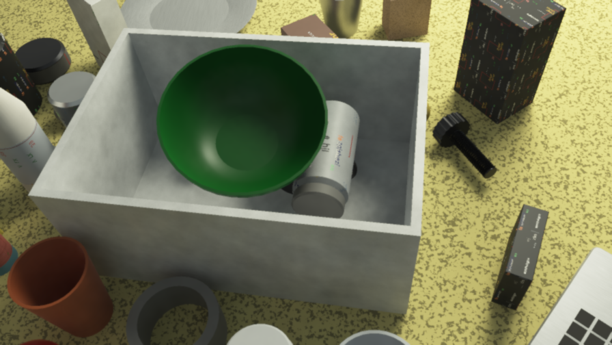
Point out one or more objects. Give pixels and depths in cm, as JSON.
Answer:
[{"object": "box", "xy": [506, 53], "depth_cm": 68.4}, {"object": "can", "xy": [44, 59], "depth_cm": 87.4}, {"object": "bowl", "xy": [242, 120], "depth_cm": 62.0}, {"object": "jar", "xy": [329, 167], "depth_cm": 56.3}]

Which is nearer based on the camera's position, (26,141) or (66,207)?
(66,207)

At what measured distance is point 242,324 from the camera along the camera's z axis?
0.615m

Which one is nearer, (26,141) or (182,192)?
(26,141)

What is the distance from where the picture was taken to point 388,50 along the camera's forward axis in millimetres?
635

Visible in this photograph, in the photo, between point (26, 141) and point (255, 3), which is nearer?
point (26, 141)

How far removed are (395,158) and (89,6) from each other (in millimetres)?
470

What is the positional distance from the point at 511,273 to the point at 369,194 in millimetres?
215

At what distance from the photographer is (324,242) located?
511mm

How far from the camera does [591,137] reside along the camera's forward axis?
0.743 metres

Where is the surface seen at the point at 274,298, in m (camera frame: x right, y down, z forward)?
(-0.037, 0.146, 0.632)

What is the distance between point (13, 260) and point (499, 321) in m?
0.588

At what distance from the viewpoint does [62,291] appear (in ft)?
2.051

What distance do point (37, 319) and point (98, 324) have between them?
87 millimetres

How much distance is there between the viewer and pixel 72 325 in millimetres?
581

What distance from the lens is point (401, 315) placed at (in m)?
0.608

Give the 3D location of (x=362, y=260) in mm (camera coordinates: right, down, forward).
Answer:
(55, 85, 526)

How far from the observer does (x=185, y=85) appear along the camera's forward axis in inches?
23.10
